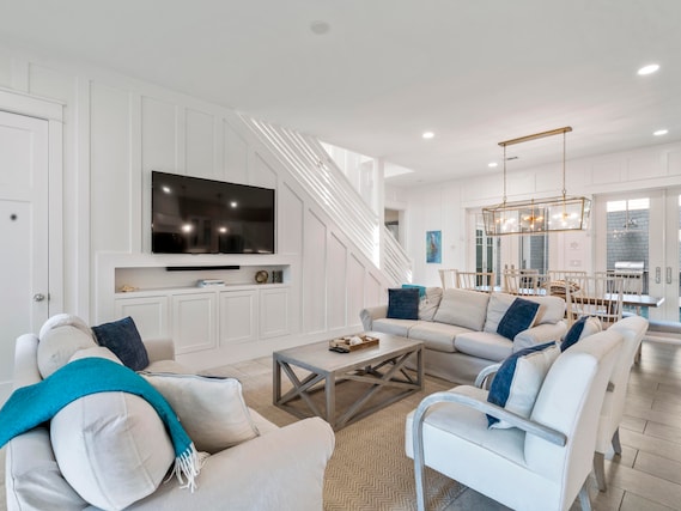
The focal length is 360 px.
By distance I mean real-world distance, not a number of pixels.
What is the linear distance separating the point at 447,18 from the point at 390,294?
2.92 metres

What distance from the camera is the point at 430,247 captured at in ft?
27.1

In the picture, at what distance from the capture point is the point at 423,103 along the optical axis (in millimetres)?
4019

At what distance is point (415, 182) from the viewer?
319 inches

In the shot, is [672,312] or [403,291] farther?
[672,312]

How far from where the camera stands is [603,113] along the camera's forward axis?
423 cm

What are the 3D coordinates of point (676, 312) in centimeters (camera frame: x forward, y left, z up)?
(535, -493, -84)

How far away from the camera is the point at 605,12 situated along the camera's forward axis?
2509 millimetres

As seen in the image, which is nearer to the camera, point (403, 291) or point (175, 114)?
point (175, 114)

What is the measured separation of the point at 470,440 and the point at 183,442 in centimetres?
124

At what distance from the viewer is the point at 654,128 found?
4.74 metres

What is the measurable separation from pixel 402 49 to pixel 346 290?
3.42m

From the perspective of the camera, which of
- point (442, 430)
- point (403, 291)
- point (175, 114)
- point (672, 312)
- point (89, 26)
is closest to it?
point (442, 430)

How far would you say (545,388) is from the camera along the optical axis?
4.89 feet

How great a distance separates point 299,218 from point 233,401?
377cm

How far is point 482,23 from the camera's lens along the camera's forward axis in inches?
104

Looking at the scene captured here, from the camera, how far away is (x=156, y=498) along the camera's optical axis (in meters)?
1.00

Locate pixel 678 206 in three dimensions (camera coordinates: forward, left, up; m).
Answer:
(5.36, -4.96, 0.72)

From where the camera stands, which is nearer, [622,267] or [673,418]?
[673,418]

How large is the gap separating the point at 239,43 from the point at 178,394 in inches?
109

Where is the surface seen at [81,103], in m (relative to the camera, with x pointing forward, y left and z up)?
(3.20, 2.33, 1.37)

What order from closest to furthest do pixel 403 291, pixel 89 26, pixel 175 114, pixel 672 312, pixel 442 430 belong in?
pixel 442 430, pixel 89 26, pixel 175 114, pixel 403 291, pixel 672 312

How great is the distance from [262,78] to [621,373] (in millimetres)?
3618
